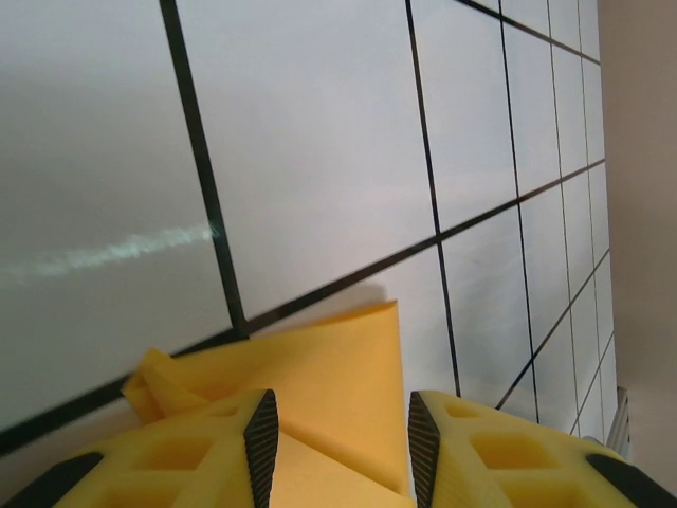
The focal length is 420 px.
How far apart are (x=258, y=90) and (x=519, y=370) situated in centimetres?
21.9

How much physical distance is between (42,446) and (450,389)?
0.148 m

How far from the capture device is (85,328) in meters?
0.074

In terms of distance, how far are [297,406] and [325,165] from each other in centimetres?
6.7

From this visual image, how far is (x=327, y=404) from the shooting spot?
0.117 m

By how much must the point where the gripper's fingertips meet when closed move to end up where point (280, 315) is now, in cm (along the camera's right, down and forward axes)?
(-1.6, -1.9, 1.4)

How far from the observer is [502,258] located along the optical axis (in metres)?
0.225

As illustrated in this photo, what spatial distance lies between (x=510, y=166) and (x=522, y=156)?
0.021 metres

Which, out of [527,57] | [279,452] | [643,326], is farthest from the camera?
[643,326]

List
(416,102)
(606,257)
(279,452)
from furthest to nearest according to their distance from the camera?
(606,257) > (416,102) > (279,452)

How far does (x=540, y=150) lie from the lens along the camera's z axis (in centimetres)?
27.5

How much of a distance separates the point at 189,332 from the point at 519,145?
0.741ft

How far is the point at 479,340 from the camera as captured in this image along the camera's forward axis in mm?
200

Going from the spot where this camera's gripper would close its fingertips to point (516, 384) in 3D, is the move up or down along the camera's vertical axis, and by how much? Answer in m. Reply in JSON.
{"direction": "down", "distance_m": 0.040}

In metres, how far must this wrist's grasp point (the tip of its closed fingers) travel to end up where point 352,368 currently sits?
0.032

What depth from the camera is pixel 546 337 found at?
0.285m

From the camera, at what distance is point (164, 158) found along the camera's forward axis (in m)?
0.085

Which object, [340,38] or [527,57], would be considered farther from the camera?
[527,57]

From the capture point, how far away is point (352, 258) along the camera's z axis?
130 mm

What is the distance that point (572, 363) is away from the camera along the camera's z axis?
34.2 centimetres

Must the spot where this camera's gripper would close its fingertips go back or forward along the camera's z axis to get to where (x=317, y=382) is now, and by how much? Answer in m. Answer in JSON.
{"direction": "forward", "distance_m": 0.021}

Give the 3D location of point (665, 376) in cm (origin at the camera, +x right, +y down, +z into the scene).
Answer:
(42.1, 15.3, 53.0)

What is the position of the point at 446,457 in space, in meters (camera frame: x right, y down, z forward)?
(0.018, 0.032, 0.066)

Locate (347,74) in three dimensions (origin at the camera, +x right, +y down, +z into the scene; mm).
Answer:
(3, -56, 128)

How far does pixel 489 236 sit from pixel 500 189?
0.030 metres

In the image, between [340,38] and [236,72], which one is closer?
[236,72]

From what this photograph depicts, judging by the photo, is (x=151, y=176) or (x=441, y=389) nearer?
(x=151, y=176)
